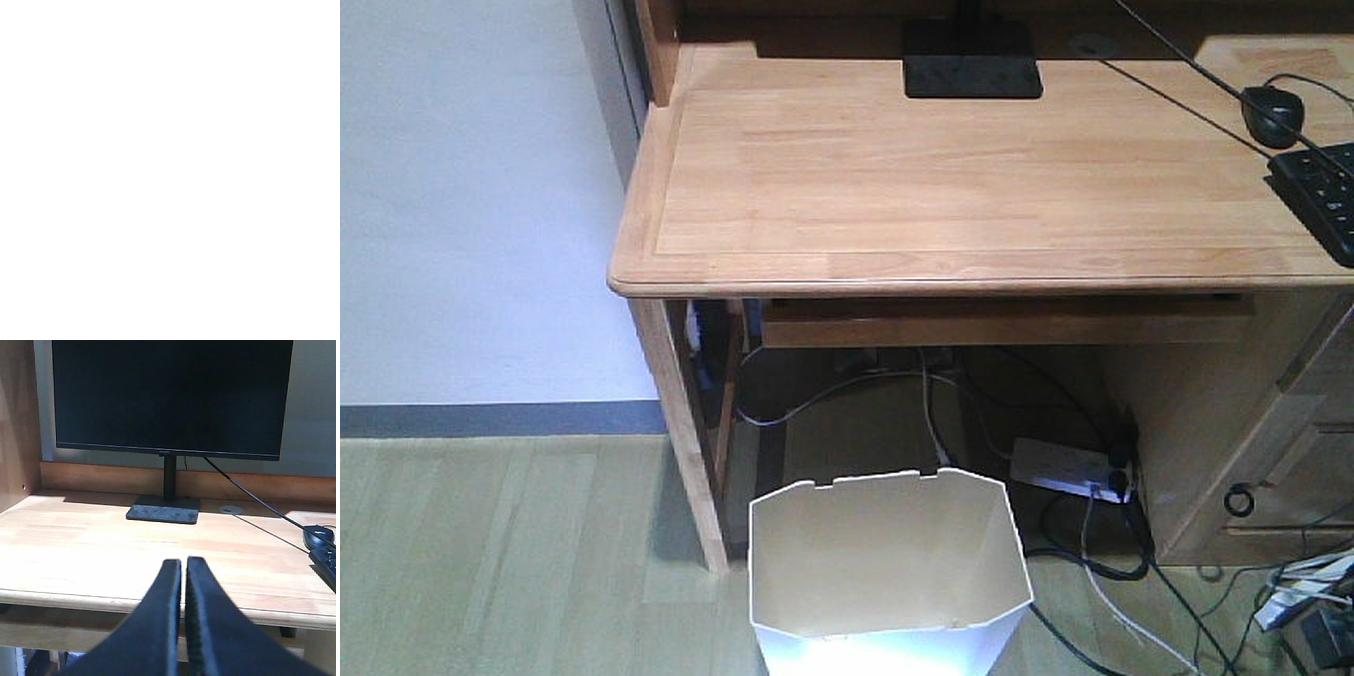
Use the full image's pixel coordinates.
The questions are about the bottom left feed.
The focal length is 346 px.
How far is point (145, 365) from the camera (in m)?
0.781
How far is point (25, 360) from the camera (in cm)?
87.6
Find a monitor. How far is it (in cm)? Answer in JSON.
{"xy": [170, 397], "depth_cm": 80.0}
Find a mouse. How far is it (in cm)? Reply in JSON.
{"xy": [318, 537], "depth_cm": 68.0}
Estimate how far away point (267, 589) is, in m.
0.572
